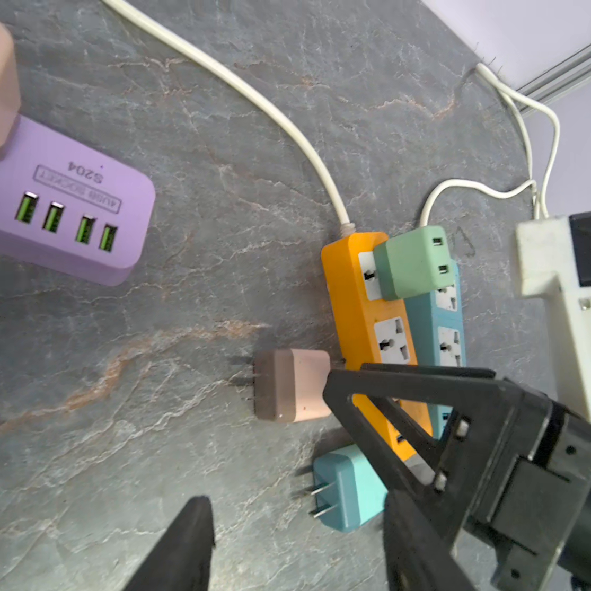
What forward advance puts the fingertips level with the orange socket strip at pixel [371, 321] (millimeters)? 167 millimeters
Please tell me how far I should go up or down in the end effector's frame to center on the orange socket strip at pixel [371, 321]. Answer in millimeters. Down by 34 millimeters
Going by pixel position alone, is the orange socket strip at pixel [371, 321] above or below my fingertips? Above
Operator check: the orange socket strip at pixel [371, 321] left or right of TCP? Right
